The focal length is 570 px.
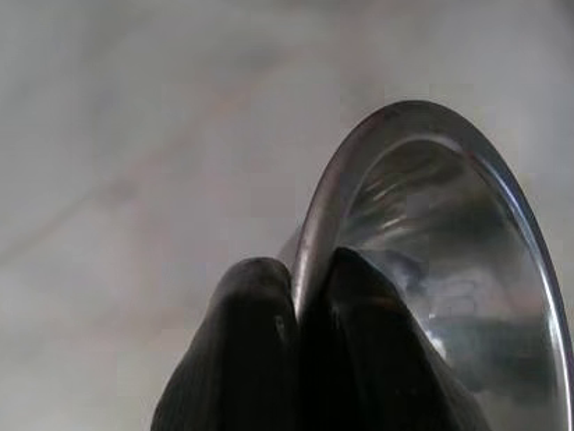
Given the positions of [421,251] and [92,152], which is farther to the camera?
[92,152]

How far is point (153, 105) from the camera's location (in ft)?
2.84

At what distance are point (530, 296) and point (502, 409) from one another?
0.04 m

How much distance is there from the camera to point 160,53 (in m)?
0.88

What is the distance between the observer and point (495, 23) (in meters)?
0.95

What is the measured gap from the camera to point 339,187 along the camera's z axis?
9.5cm

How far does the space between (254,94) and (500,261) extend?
75.4 centimetres

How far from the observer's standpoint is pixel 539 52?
0.96 m

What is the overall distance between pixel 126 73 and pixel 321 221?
846 mm

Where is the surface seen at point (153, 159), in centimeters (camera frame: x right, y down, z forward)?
(-20.4, -8.5, 85.7)

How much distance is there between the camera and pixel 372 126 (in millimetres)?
111

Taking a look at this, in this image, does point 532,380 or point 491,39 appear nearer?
point 532,380

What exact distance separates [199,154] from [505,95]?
497 millimetres

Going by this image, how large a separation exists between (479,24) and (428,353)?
97.9 cm

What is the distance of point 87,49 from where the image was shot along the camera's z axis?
2.826ft

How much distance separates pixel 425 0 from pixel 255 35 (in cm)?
28.2

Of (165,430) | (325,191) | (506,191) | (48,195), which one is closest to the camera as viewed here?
(165,430)

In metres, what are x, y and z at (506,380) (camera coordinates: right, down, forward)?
(0.066, 0.050, 0.173)

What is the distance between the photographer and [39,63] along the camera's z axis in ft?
2.79

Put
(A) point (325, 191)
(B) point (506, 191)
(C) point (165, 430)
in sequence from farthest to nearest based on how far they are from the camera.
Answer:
(B) point (506, 191) → (A) point (325, 191) → (C) point (165, 430)

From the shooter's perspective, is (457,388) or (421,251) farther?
(421,251)

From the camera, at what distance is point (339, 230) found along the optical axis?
0.298ft

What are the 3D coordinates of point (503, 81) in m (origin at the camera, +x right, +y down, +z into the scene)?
(0.347, -0.214, 0.936)
